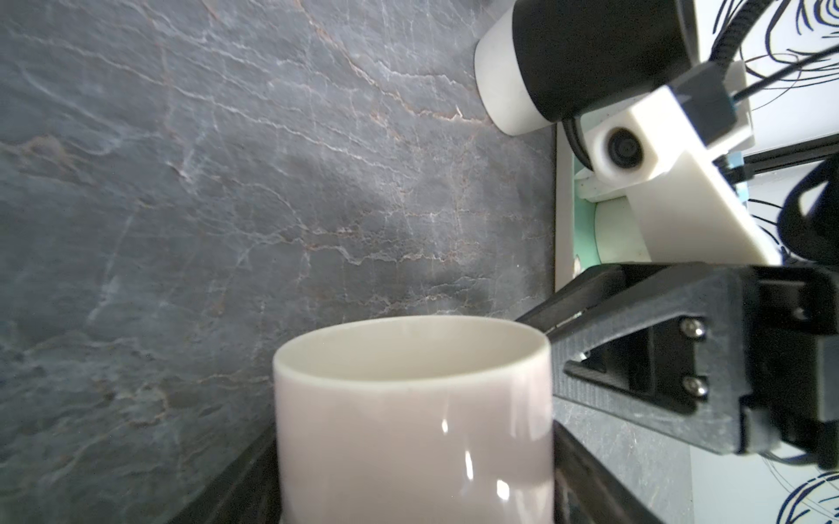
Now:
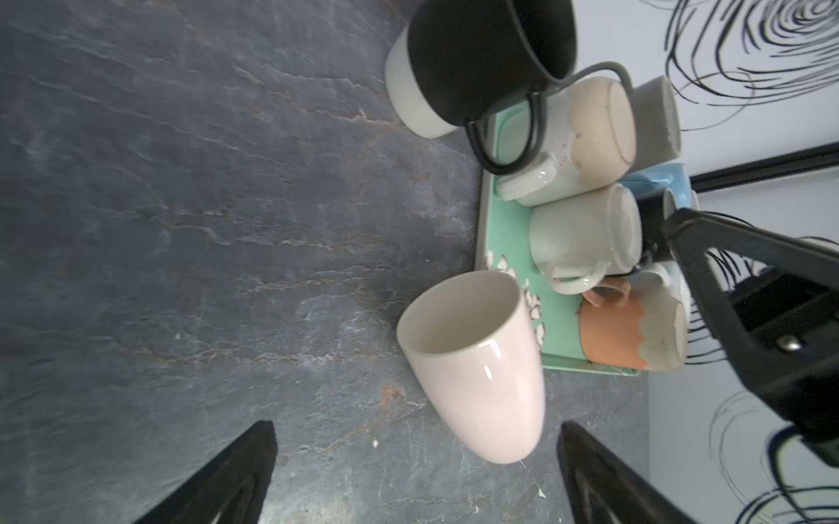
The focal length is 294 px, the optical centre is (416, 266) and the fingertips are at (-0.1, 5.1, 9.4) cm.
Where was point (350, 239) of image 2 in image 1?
[457, 249]
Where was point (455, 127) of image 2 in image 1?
[549, 124]
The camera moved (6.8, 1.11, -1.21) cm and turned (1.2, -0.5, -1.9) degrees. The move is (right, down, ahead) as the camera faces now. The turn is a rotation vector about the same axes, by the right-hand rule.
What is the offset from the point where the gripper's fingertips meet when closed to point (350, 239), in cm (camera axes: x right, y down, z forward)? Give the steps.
Same point in image 1: (457, 249)
Lens distortion: small
Without the rotation = (457, 249) rotated by (-1.2, 0.5, 1.9) degrees = (460, 257)
Disparity in x = 460 - 350 = 110 px
Pixels from centre = 460 - 416 = 44 px
Depth = (focal length * move right - pixels from centre * move ahead) / disparity = (294 * 6.8 - 44 * (-1.21)) / 110 = (1999.2 - (-53.24)) / 110 = 2052.44 / 110 = 18.7 cm
Right of the camera = (x - centre x) * depth / focal length = (350 - 416) * 18.7 / 294 = -4.2 cm
Down from the camera = (y - centre y) * depth / focal length = (239 - 266) * 18.7 / 294 = -1.7 cm
From the fingertips = (right, down, depth) - fingertips = (-4.2, -1.7, 18.7) - (-0.1, 5.1, 9.4) = (-4.1, -6.8, 9.3) cm
Would closing now pinch that exact spot? no
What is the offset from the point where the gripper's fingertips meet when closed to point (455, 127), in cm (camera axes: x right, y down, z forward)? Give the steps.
Same point in image 1: (549, 124)
Lens distortion: small
Without the rotation = (549, 124) rotated by (-1.2, 0.5, 1.9) degrees = (555, 135)
Disparity in x = 555 - 455 = 100 px
Pixels from centre = 555 - 416 = 139 px
Depth = (focal length * move right - pixels from centre * move ahead) / disparity = (294 * 6.8 - 139 * (-1.21)) / 100 = (1999.2 - (-168.19)) / 100 = 2167.39 / 100 = 21.7 cm
Right of the camera ≈ 2.9 cm
Down from the camera ≈ -9.6 cm
From the fingertips = (right, down, depth) - fingertips = (2.9, -9.6, 21.7) - (-0.1, 5.1, 9.4) = (3.0, -14.7, 12.3) cm
Would closing now pinch that exact spot? no
